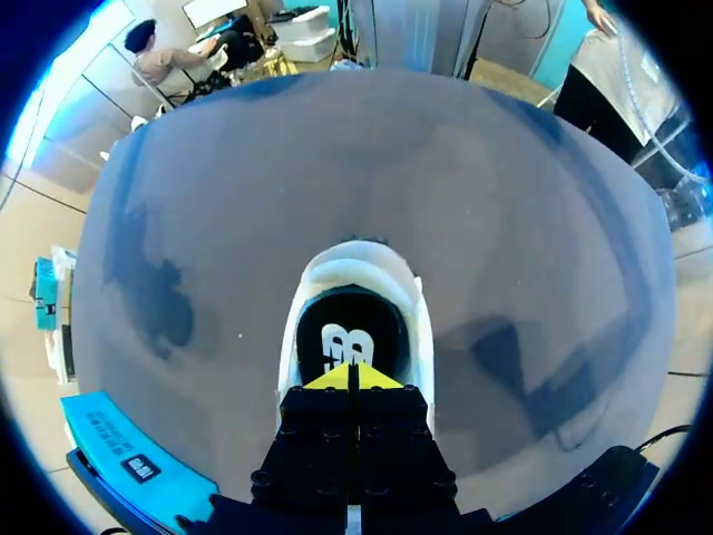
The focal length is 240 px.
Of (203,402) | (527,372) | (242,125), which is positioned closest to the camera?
(527,372)

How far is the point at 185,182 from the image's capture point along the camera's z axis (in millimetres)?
259

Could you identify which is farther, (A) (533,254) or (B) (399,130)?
(B) (399,130)

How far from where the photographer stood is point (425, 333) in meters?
0.115

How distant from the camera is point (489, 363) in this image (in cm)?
18.6

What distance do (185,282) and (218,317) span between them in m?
0.070

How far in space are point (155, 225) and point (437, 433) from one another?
1.468 ft

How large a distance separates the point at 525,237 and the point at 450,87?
0.239 metres

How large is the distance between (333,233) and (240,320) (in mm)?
129

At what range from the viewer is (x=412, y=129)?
0.233 meters

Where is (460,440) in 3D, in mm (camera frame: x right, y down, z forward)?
(107, 169, 176)

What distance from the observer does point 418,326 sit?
11.2 centimetres

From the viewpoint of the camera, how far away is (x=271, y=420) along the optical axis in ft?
0.649

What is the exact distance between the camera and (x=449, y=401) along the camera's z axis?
185 mm

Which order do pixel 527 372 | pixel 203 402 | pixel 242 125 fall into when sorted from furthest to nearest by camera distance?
pixel 242 125 → pixel 203 402 → pixel 527 372

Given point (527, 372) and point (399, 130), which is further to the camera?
point (399, 130)

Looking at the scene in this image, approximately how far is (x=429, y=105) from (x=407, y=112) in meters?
0.036

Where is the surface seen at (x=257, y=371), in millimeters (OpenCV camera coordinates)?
(-97, 98, 207)

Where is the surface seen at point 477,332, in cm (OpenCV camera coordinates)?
(11.4, 5.5, 19.3)

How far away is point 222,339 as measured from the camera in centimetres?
21.6

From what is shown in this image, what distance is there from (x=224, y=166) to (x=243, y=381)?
0.262 metres

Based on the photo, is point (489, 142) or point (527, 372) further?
point (489, 142)

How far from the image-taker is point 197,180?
0.255m
